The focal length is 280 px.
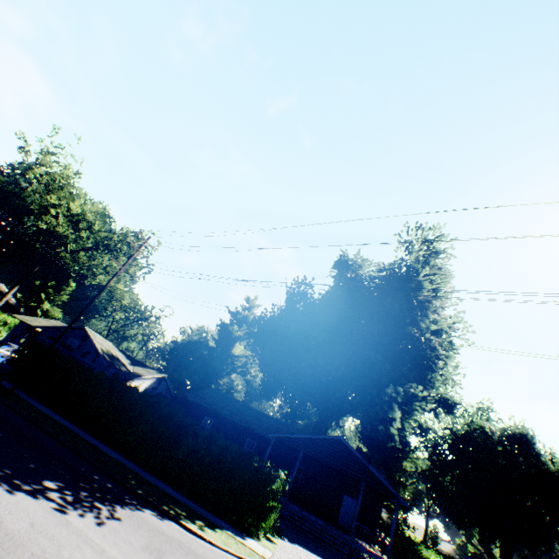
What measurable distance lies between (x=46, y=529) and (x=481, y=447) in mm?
56347

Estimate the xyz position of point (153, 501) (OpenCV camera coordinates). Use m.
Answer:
(-4.86, 8.56, 10.77)

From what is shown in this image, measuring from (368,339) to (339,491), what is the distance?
1388cm

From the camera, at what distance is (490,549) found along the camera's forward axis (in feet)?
218

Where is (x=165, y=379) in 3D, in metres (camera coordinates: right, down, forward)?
(-15.76, 13.83, 38.66)

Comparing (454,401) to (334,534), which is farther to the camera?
(454,401)

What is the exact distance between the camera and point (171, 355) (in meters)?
64.8

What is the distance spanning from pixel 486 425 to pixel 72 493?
5447 centimetres

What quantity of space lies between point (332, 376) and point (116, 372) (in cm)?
2277

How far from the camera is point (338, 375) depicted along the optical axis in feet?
94.5

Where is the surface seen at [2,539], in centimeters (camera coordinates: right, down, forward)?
(-539, 505, 543)

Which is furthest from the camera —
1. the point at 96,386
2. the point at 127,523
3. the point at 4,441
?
the point at 96,386

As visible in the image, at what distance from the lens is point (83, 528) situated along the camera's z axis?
707 cm

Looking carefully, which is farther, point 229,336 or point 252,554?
point 229,336

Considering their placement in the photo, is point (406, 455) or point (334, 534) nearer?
point (334, 534)

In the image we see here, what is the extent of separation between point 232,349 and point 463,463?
133 ft

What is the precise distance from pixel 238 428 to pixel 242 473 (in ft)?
50.1

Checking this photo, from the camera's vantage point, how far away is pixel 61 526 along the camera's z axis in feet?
22.1

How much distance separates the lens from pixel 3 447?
9.06m

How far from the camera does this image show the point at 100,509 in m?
8.40

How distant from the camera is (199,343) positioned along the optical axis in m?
63.3

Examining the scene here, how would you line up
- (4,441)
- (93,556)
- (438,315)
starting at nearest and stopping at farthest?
(93,556), (4,441), (438,315)

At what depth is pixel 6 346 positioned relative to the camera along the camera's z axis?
22391 mm
